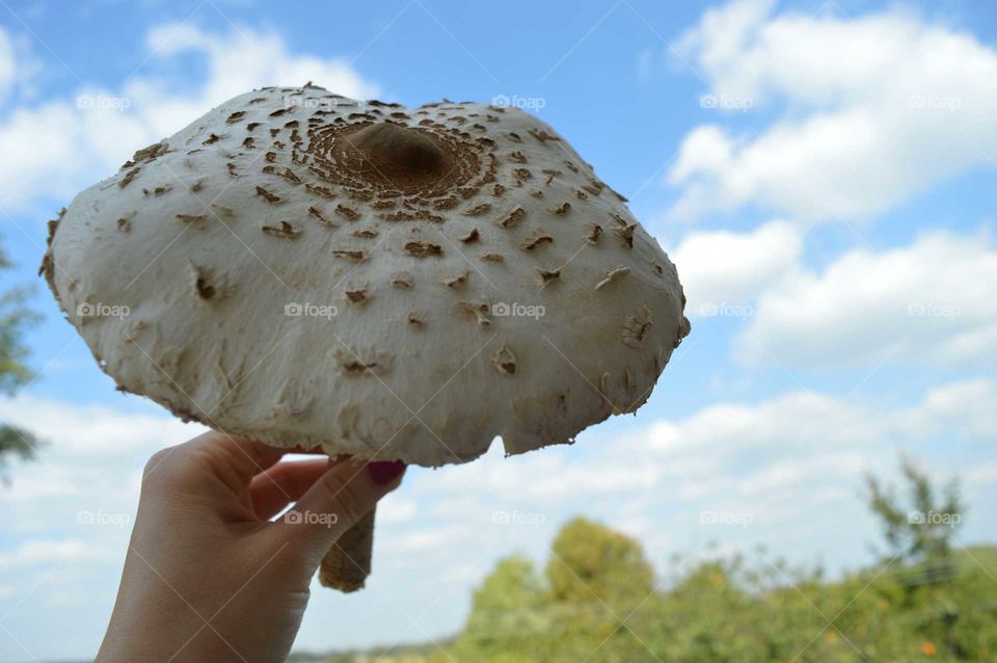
Can you estimate how far the brown knob on cap center at (399, 150) is from the mushroom at (374, 277)? Give it in centimetres. roughly 7.7 centimetres
I want to know how far the brown knob on cap center is from the camera. Give it in centimetres. roughly 35.4 centimetres
In terms of depth, which comes first from the camera: the mushroom at (374, 277) or the mushroom stem? the mushroom
Need depth of pixel (112, 241) from the camera. Give it in centimetres. roughly 30.7 centimetres
